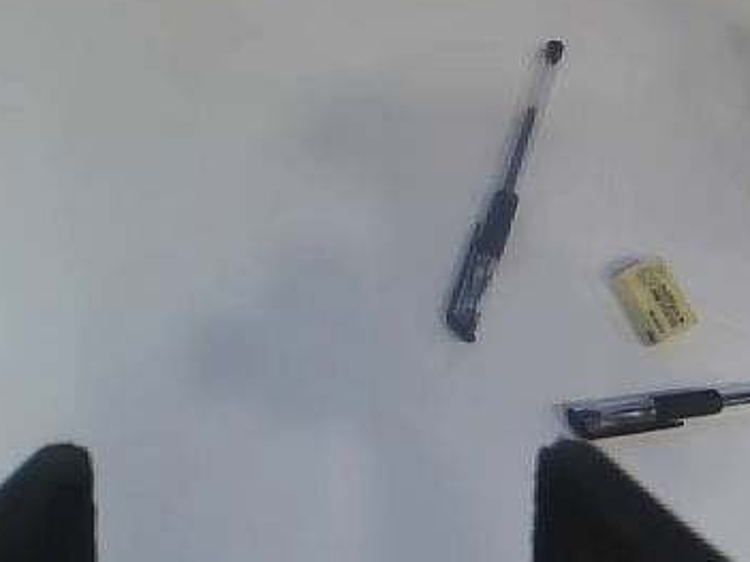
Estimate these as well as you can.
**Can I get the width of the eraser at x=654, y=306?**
2.5 cm

